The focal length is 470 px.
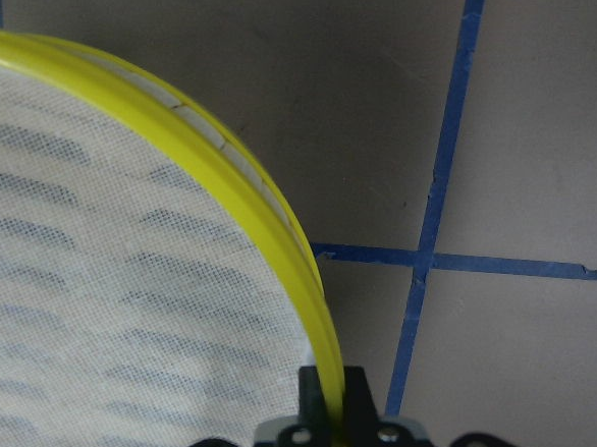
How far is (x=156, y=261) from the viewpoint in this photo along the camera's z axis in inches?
5.99

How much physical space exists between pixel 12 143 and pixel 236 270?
3.01 inches

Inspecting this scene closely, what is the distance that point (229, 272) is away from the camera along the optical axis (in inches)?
5.95

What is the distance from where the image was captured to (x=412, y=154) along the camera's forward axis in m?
0.263

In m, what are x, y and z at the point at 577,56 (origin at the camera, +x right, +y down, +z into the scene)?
(0.149, -0.089, 0.254)

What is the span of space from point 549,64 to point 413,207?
0.104 meters

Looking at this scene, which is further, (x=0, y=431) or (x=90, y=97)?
(x=0, y=431)

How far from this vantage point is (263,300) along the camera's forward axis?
0.152 meters

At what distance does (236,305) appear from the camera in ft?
0.508

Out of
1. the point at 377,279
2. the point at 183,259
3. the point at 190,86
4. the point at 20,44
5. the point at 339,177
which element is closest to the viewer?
the point at 20,44

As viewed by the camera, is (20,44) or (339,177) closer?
(20,44)

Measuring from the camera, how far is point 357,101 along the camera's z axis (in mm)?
252

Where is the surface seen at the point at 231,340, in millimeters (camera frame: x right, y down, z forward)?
(-22, 39, 159)

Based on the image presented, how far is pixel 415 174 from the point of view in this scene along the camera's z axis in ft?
0.874

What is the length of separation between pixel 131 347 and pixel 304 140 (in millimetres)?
143

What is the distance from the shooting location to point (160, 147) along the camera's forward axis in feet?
0.373

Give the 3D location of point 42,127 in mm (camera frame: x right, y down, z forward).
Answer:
(-75, -28, 138)

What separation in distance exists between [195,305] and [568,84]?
0.760ft

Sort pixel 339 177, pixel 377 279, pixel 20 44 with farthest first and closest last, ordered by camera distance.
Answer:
pixel 377 279 → pixel 339 177 → pixel 20 44

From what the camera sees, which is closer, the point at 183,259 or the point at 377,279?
the point at 183,259

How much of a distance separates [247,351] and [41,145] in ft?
0.299

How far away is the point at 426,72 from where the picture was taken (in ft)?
0.821

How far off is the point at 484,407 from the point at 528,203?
143 millimetres
